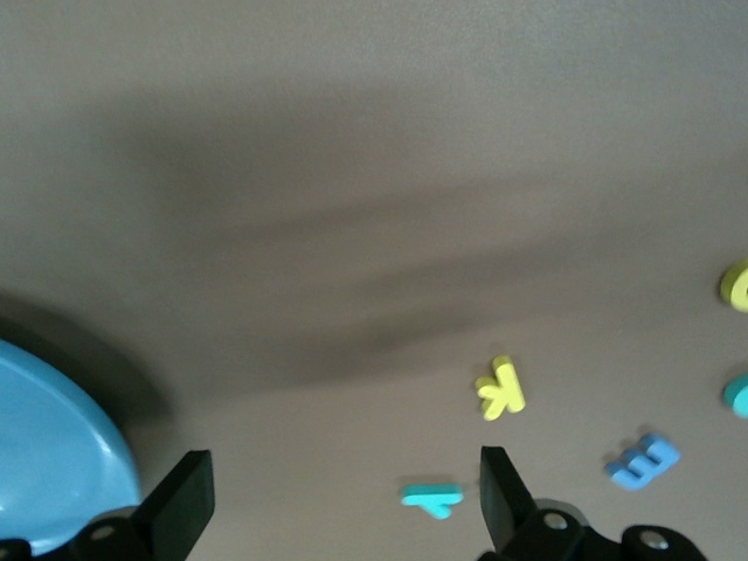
How far is the blue plate at pixel 47,455 beyond where the jaws currently end, along the gripper axis? 7.6 cm
what sideways move puts the gripper in line with the blue plate at pixel 47,455? 16.9 cm to the left
